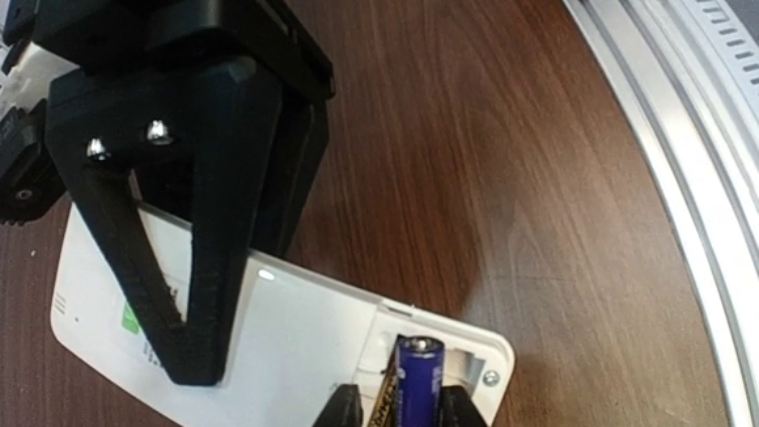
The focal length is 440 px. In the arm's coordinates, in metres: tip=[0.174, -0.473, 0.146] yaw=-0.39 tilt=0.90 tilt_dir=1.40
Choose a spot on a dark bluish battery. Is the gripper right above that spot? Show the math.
Dark bluish battery: pixel (420, 355)
Going straight down, the gripper lands at: (400, 404)
Gap right in the picture ≈ 0.008 m
Gap up in the picture ≈ 0.011 m
Picture right, in the arm's axes = (cos(yaw), sin(yaw)) = (cos(-0.39), sin(-0.39)) = (0.925, -0.380)
Picture up, in the arm's axes = (-sin(yaw), cos(yaw)) = (0.380, 0.925)
Move = gap right * picture right + gap up * picture up = 0.008 * (0.925, -0.380) + 0.011 * (0.380, 0.925) = (0.012, 0.007) m
New position = tip + move = (0.174, -0.473) + (0.012, 0.007) = (0.186, -0.466) m
Distance to move = sqrt(0.012^2 + 0.007^2) = 0.014 m
Lined up (within 0.02 m)? 0.014 < 0.02, so yes
